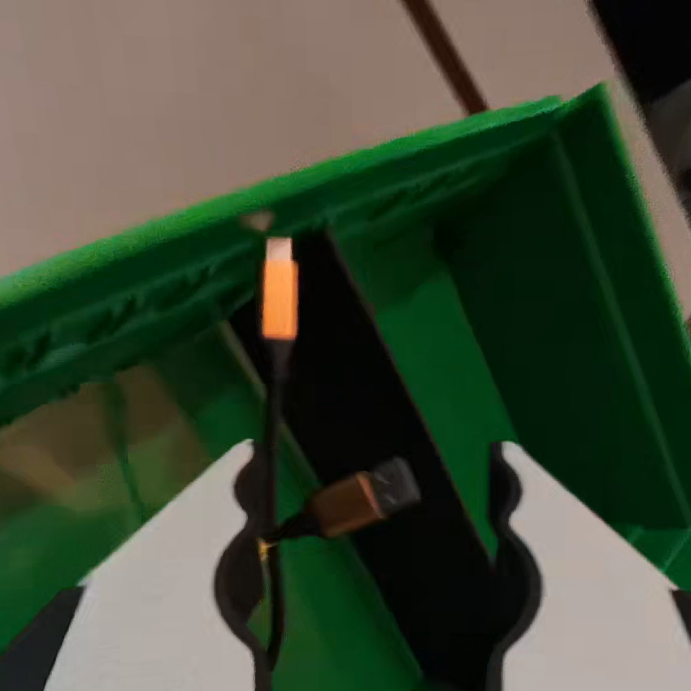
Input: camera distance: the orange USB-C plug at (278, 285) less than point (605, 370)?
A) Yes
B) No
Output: A)
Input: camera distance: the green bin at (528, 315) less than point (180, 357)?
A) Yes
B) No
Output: B)
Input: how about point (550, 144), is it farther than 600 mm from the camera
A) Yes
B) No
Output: B)
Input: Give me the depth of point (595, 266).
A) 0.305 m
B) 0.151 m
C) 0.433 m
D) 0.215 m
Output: A)
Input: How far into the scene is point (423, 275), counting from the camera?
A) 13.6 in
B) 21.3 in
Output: A)
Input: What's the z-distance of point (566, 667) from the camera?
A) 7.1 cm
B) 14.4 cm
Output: A)
